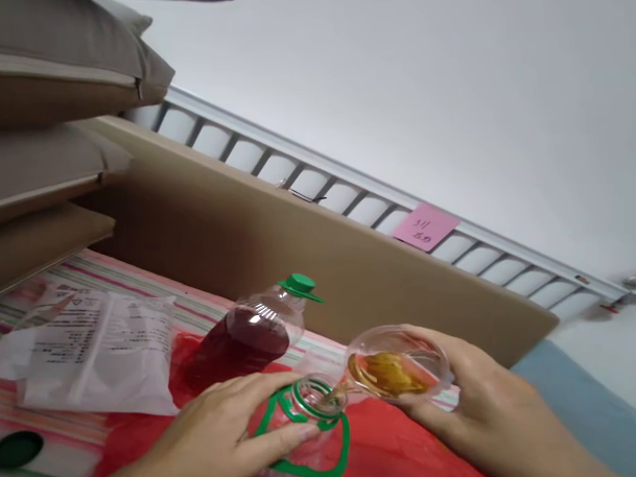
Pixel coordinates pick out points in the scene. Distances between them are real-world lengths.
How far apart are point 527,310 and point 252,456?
1.06 meters

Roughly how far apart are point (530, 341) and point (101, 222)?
4.113 ft

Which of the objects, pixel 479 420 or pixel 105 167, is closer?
pixel 479 420

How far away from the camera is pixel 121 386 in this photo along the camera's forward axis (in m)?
0.36

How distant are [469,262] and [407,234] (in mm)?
249

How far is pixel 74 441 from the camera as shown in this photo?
28.6 cm

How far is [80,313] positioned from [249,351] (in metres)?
0.28

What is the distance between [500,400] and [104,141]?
64.7cm

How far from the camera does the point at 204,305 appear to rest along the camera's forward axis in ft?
2.36

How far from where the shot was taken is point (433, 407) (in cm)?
21.0

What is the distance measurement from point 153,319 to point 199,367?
0.422 ft

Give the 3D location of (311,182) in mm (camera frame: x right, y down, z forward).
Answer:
(-26, -203, 957)

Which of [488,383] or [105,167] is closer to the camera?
[488,383]

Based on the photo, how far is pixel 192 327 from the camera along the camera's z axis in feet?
1.97

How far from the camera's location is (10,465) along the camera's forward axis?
238 millimetres

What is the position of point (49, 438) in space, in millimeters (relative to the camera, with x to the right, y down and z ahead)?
(-289, 286, 276)

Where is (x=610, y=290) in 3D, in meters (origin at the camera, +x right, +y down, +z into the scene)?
(0.958, 0.244, 1.265)

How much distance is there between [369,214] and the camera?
1019mm

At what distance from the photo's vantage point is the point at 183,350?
526 millimetres

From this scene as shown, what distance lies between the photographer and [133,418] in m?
0.35
